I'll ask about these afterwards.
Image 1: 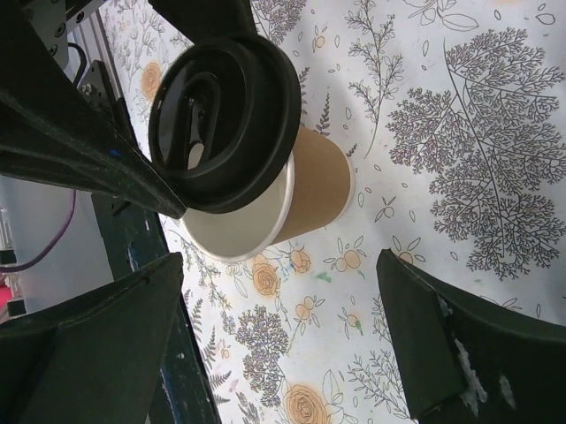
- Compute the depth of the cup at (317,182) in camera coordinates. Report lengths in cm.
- 18.4 cm
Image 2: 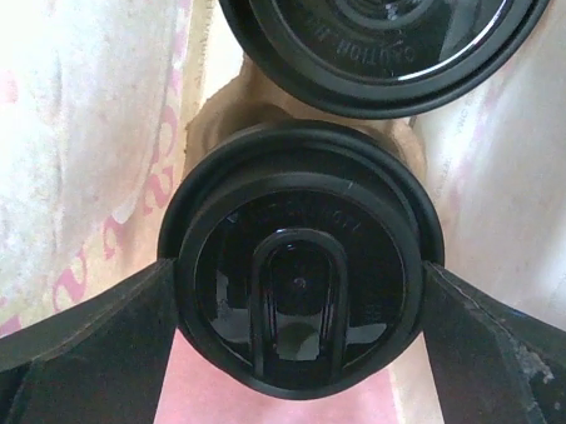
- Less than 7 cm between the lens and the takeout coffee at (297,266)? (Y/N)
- N
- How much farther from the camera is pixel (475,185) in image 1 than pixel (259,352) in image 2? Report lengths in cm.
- 4.2 cm
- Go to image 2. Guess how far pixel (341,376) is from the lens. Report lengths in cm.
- 15.1 cm
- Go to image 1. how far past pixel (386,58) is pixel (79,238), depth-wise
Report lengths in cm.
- 29.0 cm
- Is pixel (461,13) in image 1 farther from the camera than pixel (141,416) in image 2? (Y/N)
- Y
